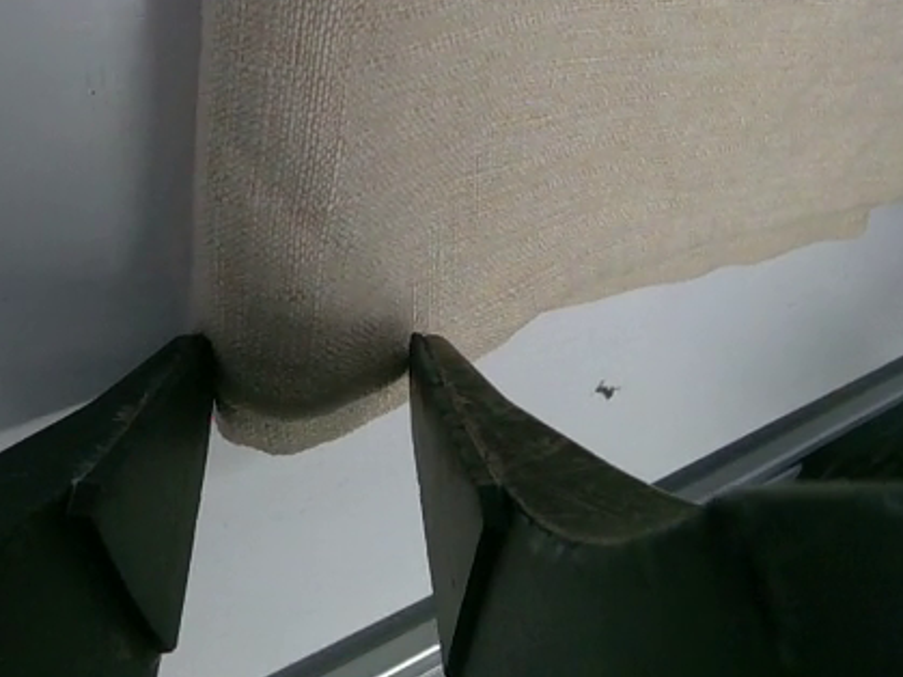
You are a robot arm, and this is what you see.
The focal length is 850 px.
- distance left right from fingers to the folded beige-tan cloth napkin at [552, 29]? Tell me briefly.
- It comes to 4.3 cm right.
- Tool tip moves 2.3 cm along its heading. Still short of the folded beige-tan cloth napkin at [552, 29] afterwards?
- Yes
